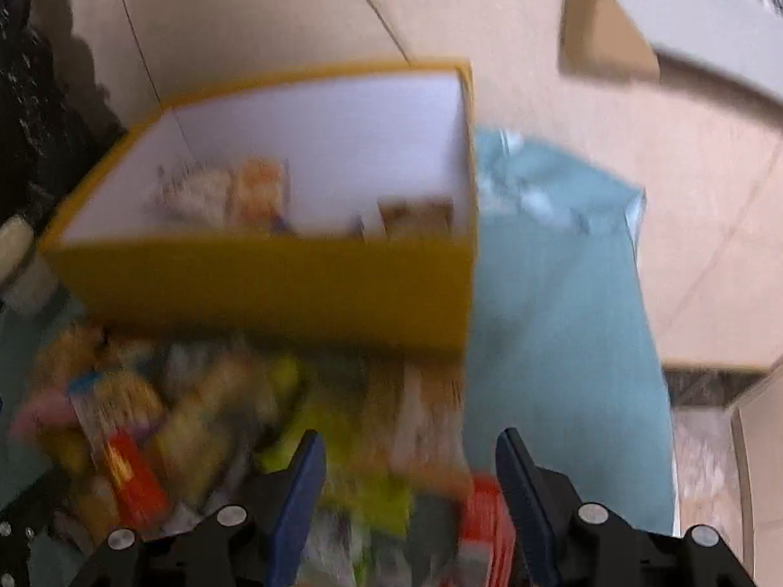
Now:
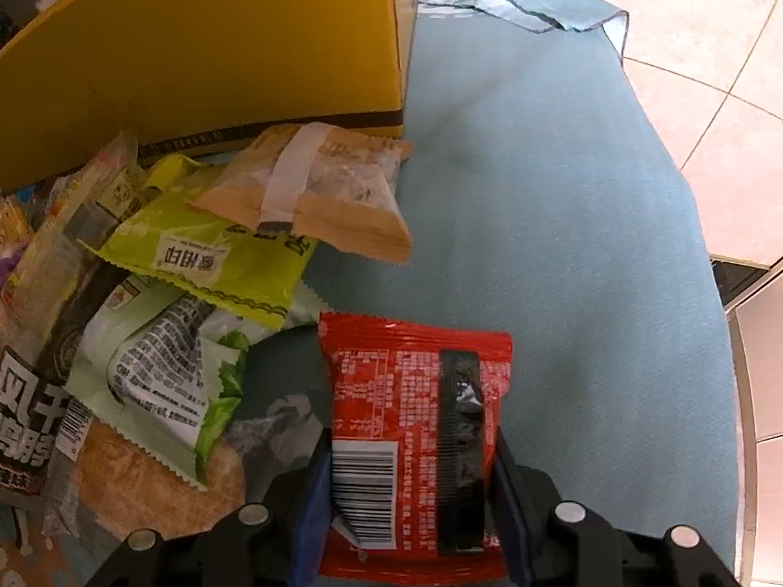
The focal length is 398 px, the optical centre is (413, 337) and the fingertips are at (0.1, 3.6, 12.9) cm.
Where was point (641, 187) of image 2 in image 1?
[631, 400]
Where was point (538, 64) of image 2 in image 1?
[564, 279]
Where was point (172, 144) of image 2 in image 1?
[279, 340]
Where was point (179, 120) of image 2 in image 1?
[290, 330]
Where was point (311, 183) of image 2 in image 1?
[418, 447]
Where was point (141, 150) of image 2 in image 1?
[251, 339]
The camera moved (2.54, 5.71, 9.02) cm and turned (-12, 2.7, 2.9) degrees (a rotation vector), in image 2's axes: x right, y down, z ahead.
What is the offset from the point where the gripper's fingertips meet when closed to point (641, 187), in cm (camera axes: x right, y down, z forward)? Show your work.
In image 1: (631, 400)
Lens distortion: too large to triangulate
Estimated depth ~ 16.0 cm
Right of the camera ~ 11.1 cm
Down from the camera ~ -7.3 cm
From the fingertips = (right, down, depth) - fingertips = (11.1, -7.3, 16.0) - (0.1, 3.6, 12.9) = (11.0, -10.9, 3.1) cm
Between the fingers? no
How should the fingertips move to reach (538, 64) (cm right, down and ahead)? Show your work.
In image 1: (564, 279)
Lens distortion: too large to triangulate
Estimated depth ~ 20.0 cm
Right of the camera ~ 7.9 cm
Down from the camera ~ -17.4 cm
From the fingertips = (right, down, depth) - fingertips = (7.9, -17.4, 20.0) - (0.1, 3.6, 12.9) = (7.8, -21.0, 7.1) cm
Between the fingers? no
